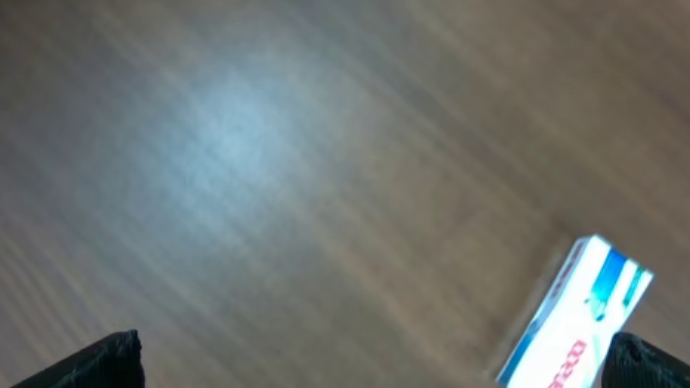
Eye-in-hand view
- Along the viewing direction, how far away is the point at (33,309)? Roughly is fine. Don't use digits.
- three hundred seventeen millimetres
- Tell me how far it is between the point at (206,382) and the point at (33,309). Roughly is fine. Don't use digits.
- one hundred nineteen millimetres
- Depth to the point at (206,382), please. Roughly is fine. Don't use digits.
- three hundred fourteen millimetres
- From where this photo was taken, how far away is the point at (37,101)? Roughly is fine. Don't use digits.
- three hundred forty-four millimetres
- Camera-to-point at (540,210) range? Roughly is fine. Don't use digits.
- three hundred fifty-one millimetres
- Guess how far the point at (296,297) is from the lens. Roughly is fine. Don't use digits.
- three hundred twenty-eight millimetres
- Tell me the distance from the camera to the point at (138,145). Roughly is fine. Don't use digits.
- three hundred forty-two millimetres
